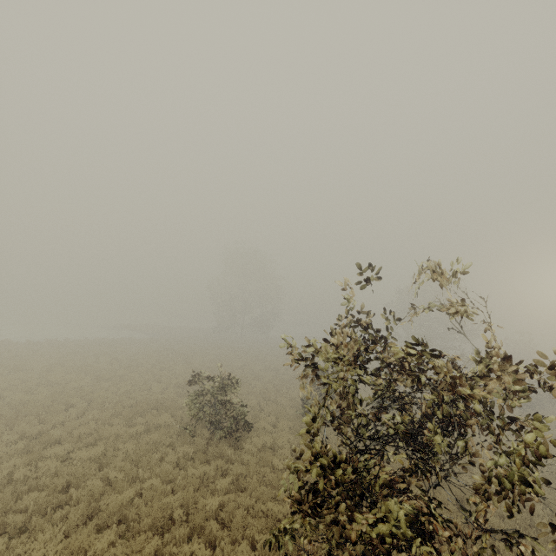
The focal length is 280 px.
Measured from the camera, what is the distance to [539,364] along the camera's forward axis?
10.1ft

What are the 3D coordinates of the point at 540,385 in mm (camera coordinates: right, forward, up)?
(3434, 3633, -1402)

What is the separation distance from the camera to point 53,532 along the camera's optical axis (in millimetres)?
6578

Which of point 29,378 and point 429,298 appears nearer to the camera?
point 29,378

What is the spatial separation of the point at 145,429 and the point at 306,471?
1143 centimetres

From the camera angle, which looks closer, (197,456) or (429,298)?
(197,456)

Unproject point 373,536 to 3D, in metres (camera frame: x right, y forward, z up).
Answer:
(1.17, 3.38, -3.14)

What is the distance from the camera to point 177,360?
2686cm

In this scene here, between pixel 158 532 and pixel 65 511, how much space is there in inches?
102

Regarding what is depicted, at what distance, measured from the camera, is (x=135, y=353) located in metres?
26.7

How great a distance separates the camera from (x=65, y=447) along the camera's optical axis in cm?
1002

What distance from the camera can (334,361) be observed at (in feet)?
12.2

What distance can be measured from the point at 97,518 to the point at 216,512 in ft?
10.3

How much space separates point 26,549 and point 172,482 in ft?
13.1

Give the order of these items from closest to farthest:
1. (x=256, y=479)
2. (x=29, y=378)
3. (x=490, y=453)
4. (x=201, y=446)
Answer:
(x=256, y=479) → (x=201, y=446) → (x=490, y=453) → (x=29, y=378)

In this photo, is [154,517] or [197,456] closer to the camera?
[154,517]

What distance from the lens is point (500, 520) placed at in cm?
920

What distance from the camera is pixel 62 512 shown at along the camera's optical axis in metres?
7.40

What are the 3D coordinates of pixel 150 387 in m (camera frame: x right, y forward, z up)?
(-8.71, 19.02, -7.52)

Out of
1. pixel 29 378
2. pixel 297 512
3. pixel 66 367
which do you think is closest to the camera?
pixel 297 512
